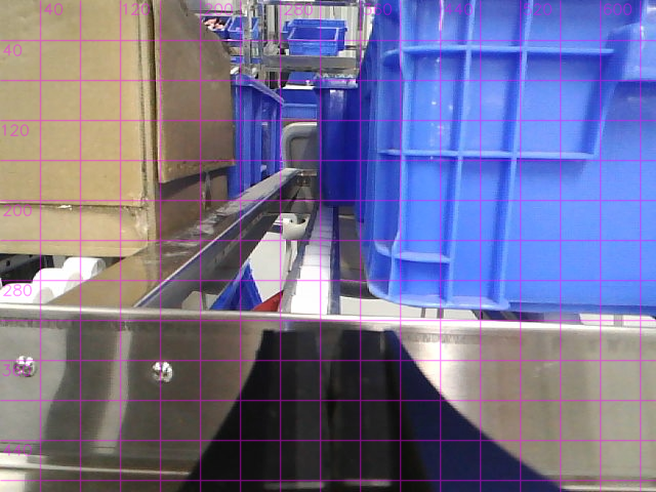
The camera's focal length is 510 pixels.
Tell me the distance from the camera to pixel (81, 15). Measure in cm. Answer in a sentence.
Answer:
The depth is 32.0 centimetres.
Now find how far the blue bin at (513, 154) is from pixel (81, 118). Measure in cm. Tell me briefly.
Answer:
About 26.7 centimetres.
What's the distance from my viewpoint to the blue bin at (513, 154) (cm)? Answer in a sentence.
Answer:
It's roughly 24.7 centimetres from the lens.
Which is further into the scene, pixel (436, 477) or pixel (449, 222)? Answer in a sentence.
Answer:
I'd go with pixel (449, 222).
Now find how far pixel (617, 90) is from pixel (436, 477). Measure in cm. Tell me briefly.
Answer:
Somewhere around 23.5 centimetres.
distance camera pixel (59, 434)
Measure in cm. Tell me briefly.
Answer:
About 20.5 centimetres.
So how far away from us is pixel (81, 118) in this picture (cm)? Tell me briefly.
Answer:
Estimated at 33.3 centimetres.
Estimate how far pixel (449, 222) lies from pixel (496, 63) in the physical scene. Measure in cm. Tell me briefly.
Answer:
7.9 centimetres
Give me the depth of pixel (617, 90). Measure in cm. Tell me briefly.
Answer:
24.0 centimetres or so.
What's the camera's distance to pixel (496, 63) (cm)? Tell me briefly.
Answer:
24.0 centimetres or so.
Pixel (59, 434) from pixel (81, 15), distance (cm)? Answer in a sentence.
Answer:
The distance is about 25.0 centimetres.
